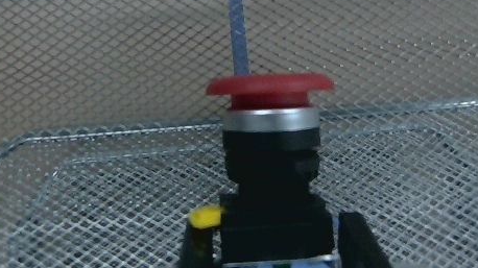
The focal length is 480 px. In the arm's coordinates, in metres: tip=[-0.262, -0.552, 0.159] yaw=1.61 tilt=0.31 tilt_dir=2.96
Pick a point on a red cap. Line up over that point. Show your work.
Red cap: pixel (252, 91)
Spot straight below the gripper: (275, 243)
Error right in the image ≈ -0.007 m
Error up in the image ≈ 0.048 m
Image right, in the arm's axes = (cos(yaw), sin(yaw)) = (cos(1.61), sin(1.61)) = (-0.039, 0.999)
Image up, in the arm's axes = (-sin(yaw), cos(yaw)) = (-0.999, -0.039)
Move = error right × image right + error up × image up = -0.007 × (-0.039, 0.999) + 0.048 × (-0.999, -0.039) = (-0.048, -0.009) m
New position = tip + move = (-0.262, -0.552) + (-0.048, -0.009) = (-0.310, -0.561) m
Distance to move = √((-0.048)² + (-0.009)²) = 0.049 m
Lined up before the move (within 0.02 m)? 0.049 ≥ 0.02, so no
